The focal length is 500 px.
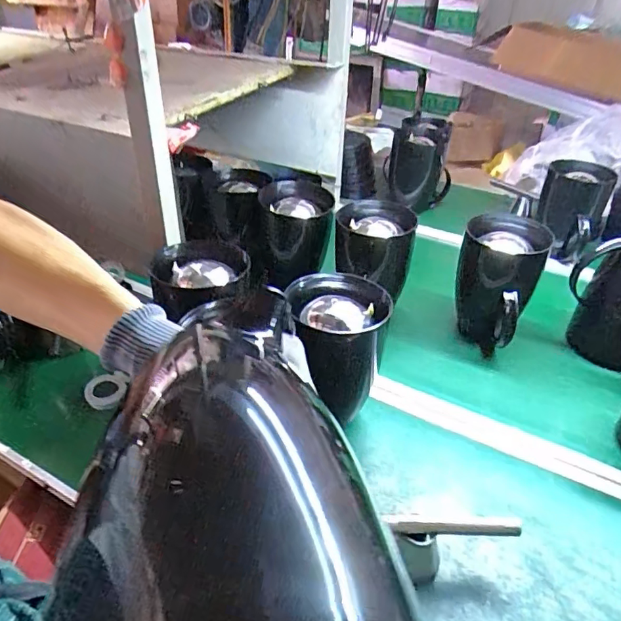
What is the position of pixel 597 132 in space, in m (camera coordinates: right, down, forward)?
(1.026, -0.638, 1.795)

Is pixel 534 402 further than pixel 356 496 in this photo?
Yes

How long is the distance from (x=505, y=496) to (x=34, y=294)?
54.8 centimetres

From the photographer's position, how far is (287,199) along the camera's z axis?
876mm

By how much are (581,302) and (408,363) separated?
31.4 cm

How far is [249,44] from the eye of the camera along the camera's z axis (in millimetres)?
1457

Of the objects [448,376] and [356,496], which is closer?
[356,496]

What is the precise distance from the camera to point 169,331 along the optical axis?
311 millimetres

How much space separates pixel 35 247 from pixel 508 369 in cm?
68.9

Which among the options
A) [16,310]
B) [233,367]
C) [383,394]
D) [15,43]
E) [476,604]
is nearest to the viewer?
[233,367]

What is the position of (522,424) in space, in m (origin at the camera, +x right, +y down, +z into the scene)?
(0.298, 0.161, 0.706)

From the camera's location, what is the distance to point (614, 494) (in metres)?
0.612

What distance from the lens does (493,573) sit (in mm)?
527

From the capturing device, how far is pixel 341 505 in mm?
196

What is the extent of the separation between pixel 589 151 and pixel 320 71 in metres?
1.226

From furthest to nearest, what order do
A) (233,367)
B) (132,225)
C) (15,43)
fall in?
(15,43)
(132,225)
(233,367)

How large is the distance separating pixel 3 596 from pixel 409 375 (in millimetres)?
569

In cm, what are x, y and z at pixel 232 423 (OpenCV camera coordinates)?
(-3.9, 5.6, 24.9)

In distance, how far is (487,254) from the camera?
803 millimetres

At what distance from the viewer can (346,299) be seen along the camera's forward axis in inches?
24.41

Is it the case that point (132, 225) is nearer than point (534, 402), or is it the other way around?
point (534, 402)

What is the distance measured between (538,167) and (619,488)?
1588 mm

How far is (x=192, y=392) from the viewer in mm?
275
